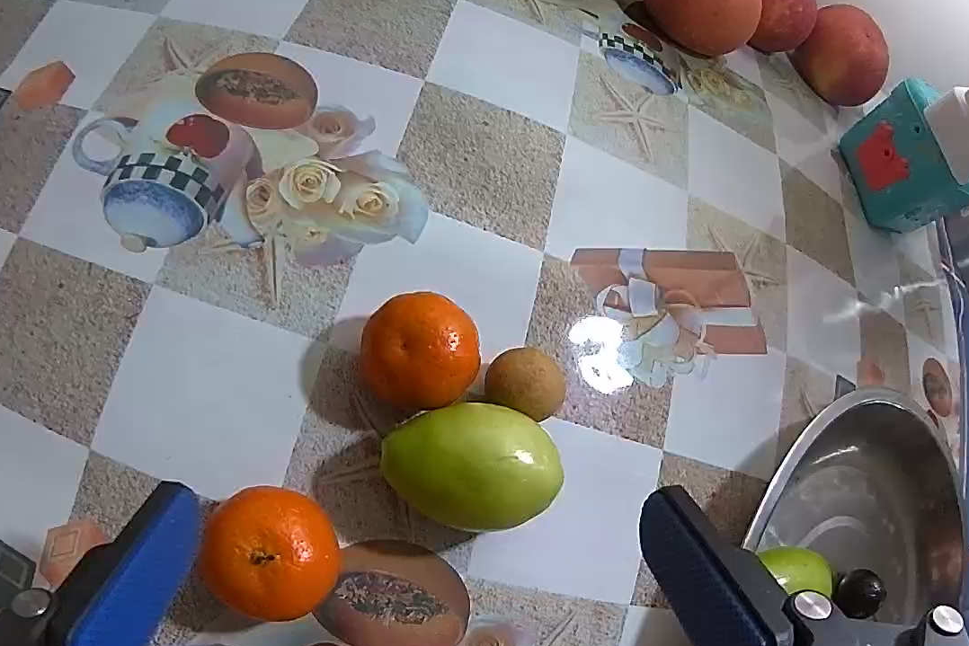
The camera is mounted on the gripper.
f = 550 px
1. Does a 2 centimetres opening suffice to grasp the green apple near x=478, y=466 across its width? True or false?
False
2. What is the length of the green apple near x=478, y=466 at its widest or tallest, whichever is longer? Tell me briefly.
5.3 centimetres, roughly.
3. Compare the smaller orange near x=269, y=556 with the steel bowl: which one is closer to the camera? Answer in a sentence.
The closer one is the smaller orange.
